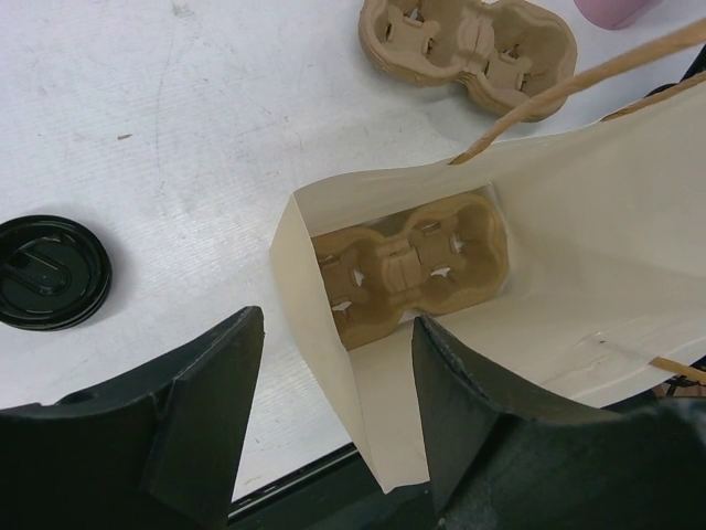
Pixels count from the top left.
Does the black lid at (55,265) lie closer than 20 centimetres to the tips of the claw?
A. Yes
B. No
B
